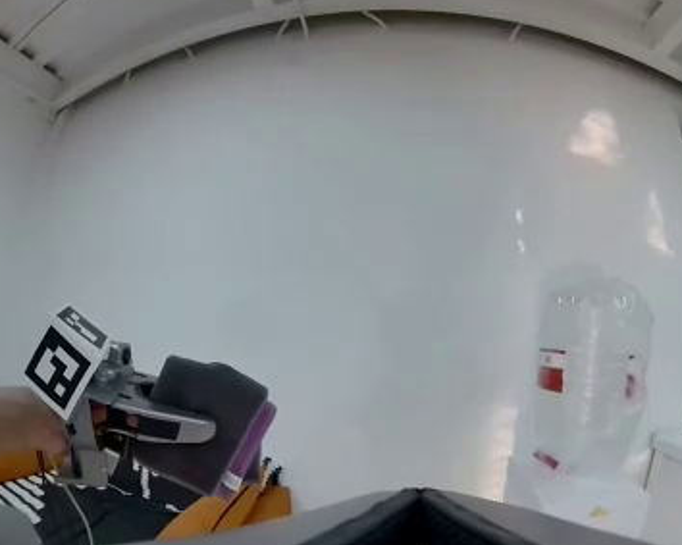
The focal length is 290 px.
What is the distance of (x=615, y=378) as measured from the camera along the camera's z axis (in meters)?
0.380

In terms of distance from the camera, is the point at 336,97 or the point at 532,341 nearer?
the point at 532,341

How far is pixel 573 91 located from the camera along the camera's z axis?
0.936 metres

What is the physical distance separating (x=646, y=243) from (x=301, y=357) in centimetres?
140.1

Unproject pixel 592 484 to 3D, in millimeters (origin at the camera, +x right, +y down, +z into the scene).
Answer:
(498, 426, 338)

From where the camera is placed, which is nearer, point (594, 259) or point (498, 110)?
point (594, 259)

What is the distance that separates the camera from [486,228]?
92.3 centimetres

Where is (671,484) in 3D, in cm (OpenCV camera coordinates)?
(117.2, 73.4, 41.3)

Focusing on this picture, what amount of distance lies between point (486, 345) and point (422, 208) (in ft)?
1.710

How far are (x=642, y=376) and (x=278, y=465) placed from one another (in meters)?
1.185

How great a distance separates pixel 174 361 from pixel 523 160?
3.820 ft

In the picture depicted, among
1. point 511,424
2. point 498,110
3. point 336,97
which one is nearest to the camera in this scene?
point 511,424

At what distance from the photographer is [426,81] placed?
3.567 feet

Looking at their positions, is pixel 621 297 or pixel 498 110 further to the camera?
pixel 498 110

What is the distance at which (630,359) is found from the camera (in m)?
0.378

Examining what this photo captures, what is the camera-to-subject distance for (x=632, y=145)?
0.828 meters

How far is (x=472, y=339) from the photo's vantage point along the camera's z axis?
867mm

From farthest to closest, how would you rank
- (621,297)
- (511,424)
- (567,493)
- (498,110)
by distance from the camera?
(498,110)
(511,424)
(621,297)
(567,493)

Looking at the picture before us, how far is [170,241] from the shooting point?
124.1 cm

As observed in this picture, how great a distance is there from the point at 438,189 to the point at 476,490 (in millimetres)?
1101

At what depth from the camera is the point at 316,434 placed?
0.945 metres

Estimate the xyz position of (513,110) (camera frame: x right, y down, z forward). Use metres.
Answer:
(0.620, -0.678, 0.980)

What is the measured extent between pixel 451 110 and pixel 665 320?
1.196 m
